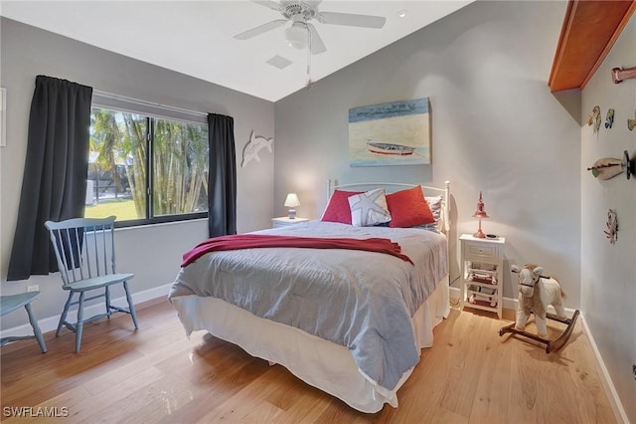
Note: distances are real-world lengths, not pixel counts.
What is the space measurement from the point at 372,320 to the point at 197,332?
1760mm

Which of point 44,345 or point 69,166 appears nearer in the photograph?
point 44,345

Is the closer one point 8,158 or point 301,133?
point 8,158

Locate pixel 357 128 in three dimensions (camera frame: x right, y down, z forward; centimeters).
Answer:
(50, -105, 389)

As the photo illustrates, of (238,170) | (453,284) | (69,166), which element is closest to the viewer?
(69,166)

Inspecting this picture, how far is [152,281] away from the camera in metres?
3.34

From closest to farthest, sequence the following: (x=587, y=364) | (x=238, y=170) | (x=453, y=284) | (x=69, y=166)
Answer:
(x=587, y=364) → (x=69, y=166) → (x=453, y=284) → (x=238, y=170)

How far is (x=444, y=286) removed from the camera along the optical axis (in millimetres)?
2807

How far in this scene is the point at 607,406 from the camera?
1.67 metres

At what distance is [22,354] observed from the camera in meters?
2.24

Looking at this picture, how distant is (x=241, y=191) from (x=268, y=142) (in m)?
0.90

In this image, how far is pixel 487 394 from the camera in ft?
5.83

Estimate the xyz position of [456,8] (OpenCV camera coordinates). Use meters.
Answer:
(1.45, -2.13, 3.20)

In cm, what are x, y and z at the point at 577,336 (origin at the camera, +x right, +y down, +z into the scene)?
(207, 100, 244)

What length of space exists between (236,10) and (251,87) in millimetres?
1419

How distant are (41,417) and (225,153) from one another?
293 cm

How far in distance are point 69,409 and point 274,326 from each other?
1180mm

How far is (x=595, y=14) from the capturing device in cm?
161

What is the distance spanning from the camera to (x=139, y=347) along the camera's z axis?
7.65 ft

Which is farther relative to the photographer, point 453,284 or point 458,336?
point 453,284

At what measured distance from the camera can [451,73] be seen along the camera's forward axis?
328 centimetres

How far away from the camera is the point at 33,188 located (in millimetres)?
2443

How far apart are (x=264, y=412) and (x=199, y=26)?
3135 millimetres
